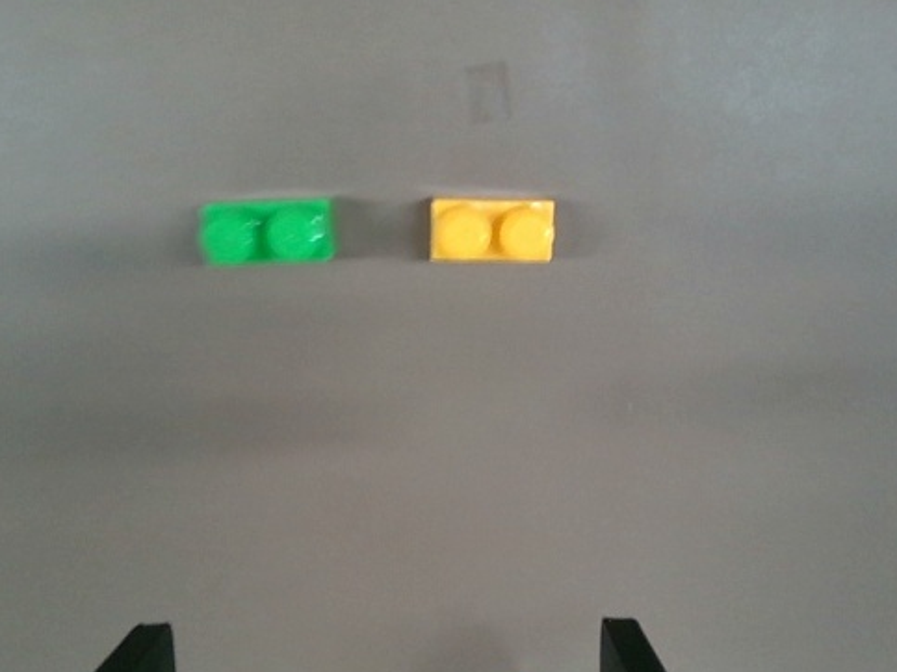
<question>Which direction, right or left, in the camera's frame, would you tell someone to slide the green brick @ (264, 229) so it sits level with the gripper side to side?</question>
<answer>right</answer>
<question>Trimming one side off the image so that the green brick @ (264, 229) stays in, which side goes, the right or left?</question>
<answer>right</answer>
